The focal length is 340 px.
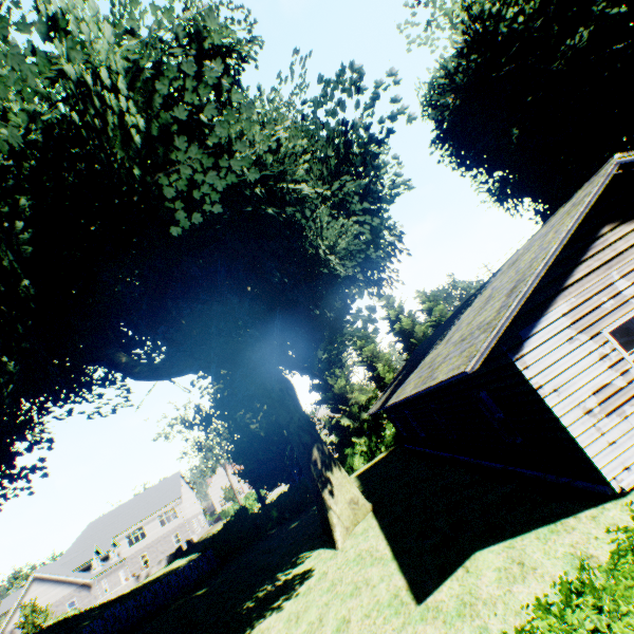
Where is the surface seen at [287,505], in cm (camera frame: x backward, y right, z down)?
(-2728, -237, 1544)

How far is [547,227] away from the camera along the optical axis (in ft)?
32.4

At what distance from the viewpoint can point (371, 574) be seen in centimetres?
959

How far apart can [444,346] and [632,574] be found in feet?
32.1

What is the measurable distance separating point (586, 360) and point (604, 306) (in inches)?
56.0

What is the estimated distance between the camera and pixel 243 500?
76.1 meters

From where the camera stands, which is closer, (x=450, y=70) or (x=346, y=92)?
(x=346, y=92)

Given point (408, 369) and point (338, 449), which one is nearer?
point (408, 369)

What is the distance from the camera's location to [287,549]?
17.8 m

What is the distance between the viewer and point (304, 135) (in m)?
11.4

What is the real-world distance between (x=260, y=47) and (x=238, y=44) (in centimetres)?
82

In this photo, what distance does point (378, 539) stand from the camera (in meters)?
11.7

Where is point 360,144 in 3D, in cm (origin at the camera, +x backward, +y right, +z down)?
(-1447, 186, -729)

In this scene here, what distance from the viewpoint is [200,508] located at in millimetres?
62100

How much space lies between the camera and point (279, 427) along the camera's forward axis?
37996 mm

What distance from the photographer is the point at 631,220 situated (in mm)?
8349

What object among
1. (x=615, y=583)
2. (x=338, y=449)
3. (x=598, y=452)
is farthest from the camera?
(x=338, y=449)

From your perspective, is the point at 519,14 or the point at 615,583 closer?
the point at 615,583

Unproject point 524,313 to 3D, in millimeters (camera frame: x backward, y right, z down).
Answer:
(-7714, 4772, -79)

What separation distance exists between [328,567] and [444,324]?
13085 millimetres

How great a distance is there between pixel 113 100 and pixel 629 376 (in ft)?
38.2

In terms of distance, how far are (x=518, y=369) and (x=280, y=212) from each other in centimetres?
737

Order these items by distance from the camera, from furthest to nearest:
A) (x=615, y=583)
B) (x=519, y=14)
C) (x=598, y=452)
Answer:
(x=519, y=14)
(x=598, y=452)
(x=615, y=583)
